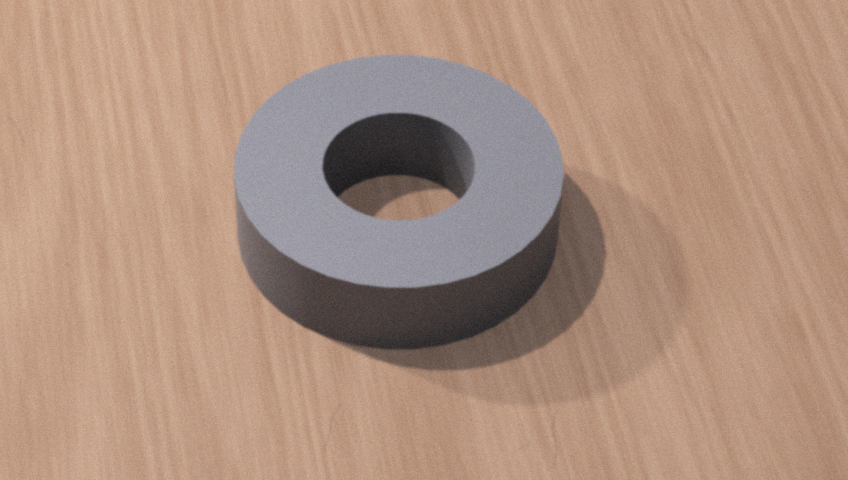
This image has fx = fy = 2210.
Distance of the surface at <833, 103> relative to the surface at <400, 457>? roughly 143 millimeters
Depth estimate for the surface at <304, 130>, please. roughly 470 millimeters
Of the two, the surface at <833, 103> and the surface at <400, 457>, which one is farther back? the surface at <833, 103>
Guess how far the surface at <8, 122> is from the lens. roughly 497 millimeters
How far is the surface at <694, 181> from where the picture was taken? roughly 488 millimeters
